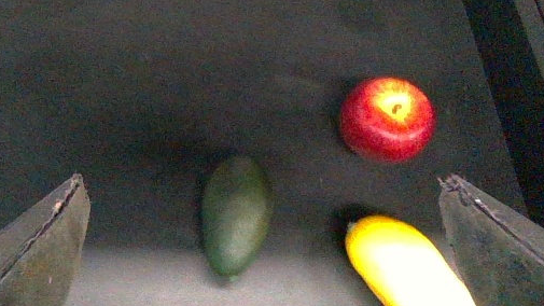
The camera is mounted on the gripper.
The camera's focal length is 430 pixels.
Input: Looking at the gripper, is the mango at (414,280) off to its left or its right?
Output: right
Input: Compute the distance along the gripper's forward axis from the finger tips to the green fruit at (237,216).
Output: 0.158 m
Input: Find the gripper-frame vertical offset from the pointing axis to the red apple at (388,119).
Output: 0.132 m down
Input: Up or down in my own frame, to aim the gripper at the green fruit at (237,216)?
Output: down
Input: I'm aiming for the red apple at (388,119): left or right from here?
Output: right
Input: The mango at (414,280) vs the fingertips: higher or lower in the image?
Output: lower
